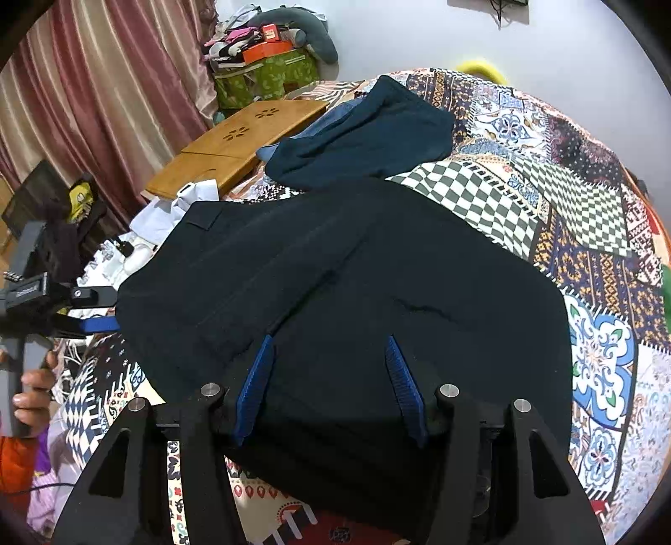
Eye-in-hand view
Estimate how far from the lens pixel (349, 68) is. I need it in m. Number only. 1.235
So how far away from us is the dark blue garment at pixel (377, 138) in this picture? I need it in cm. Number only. 38.8
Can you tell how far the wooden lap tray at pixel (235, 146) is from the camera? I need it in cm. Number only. 57.0
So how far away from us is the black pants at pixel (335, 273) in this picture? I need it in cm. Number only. 16.6
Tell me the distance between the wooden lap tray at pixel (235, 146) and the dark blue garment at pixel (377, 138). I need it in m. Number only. 0.380
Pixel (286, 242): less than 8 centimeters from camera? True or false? False
